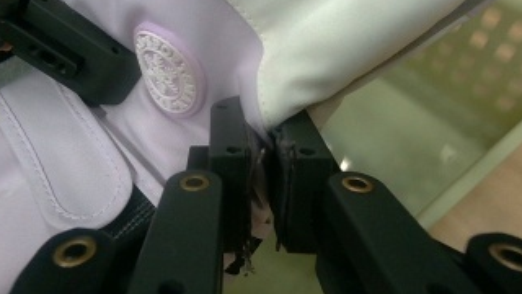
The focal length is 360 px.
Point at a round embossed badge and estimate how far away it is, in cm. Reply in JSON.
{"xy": [173, 79], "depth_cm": 10.3}
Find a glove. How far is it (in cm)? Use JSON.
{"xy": [265, 8], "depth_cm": 9.0}
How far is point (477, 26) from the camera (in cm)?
20.6
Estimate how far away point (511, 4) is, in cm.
18.5
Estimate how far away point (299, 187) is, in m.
0.079
